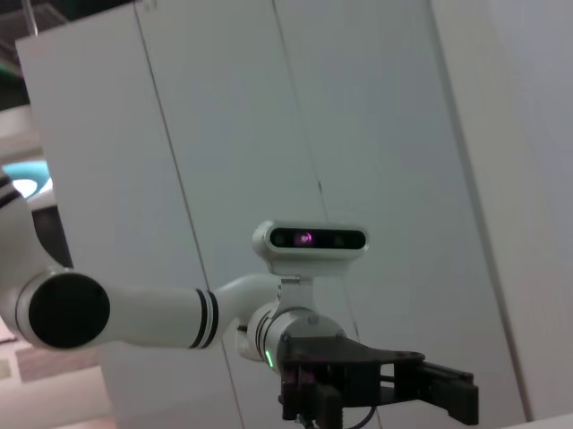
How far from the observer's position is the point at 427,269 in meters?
1.360

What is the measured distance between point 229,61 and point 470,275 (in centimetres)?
81.6

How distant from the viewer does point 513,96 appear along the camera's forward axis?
0.979 metres

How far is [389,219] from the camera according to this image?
4.480 feet

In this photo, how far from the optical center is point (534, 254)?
1076mm

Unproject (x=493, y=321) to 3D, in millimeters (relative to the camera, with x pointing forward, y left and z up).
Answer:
(1348, -497, -260)

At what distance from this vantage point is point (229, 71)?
1404 mm

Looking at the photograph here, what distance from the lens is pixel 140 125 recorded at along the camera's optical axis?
143.1cm

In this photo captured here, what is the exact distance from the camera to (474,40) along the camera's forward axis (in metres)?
1.092

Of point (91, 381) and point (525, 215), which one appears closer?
point (525, 215)

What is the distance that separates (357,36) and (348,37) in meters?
0.022

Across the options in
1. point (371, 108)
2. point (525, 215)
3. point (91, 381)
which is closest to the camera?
point (525, 215)

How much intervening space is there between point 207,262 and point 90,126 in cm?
47.4

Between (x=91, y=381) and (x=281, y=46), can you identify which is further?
(x=91, y=381)

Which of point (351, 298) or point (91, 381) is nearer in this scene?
point (351, 298)

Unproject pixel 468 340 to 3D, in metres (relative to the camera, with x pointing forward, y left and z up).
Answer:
(1.363, -0.440, -0.310)

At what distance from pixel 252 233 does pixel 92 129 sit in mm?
506

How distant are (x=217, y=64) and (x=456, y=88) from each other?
59.9 centimetres

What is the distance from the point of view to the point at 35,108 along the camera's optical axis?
1.455m

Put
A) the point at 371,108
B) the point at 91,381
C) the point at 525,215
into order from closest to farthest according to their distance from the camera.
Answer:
the point at 525,215 → the point at 371,108 → the point at 91,381

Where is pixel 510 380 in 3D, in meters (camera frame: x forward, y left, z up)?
(1.359, -0.542, -0.409)

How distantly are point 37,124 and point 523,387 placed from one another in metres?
1.413

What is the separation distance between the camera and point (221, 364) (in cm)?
143.3
